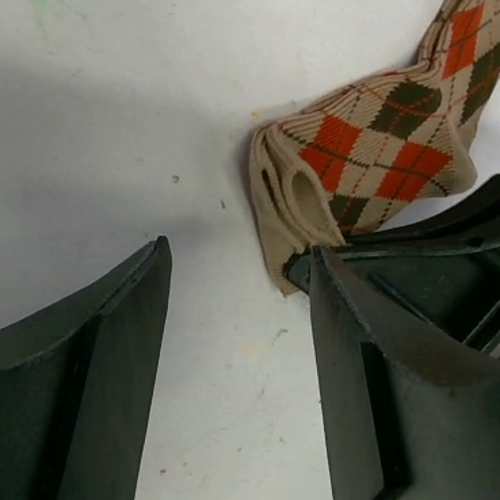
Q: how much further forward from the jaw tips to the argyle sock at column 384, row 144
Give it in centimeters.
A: about 10.6 cm
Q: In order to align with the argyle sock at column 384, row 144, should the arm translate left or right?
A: right
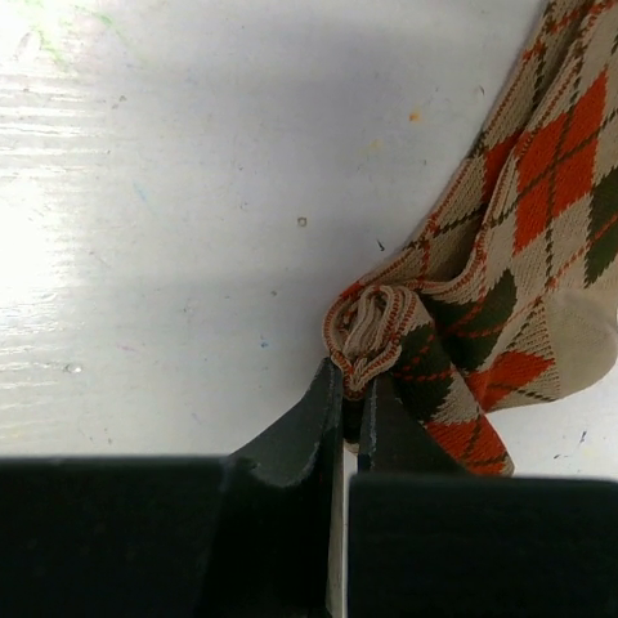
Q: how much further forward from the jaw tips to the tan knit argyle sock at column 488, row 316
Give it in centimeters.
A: about 2.3 cm
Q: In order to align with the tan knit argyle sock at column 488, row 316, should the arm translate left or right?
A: right
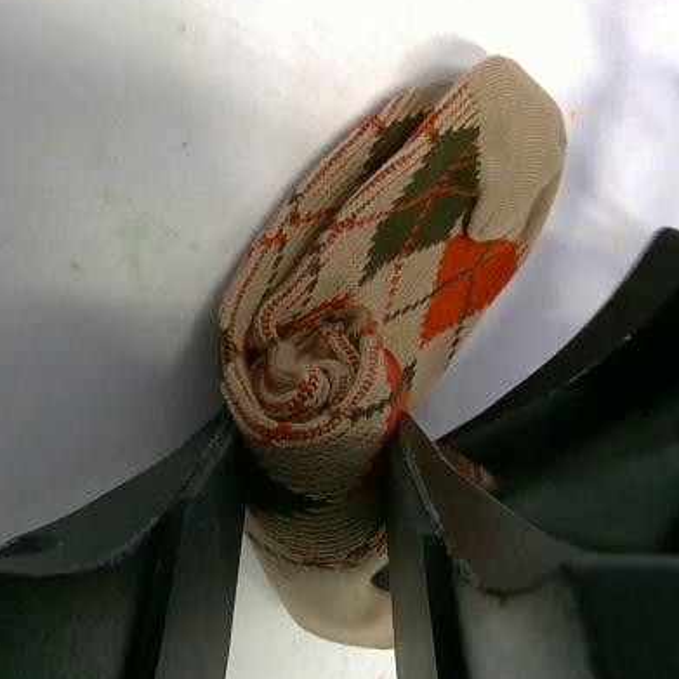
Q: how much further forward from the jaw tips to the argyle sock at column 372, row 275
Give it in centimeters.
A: about 3.6 cm
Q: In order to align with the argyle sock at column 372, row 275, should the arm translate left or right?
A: right
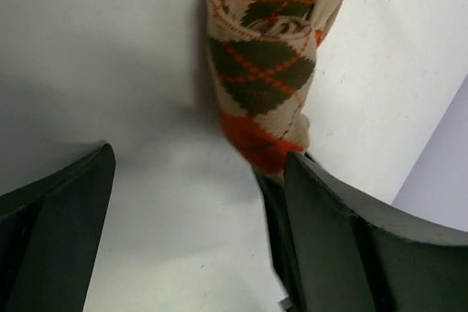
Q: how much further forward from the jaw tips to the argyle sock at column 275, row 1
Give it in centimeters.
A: about 5.5 cm
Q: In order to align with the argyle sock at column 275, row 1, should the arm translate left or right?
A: right
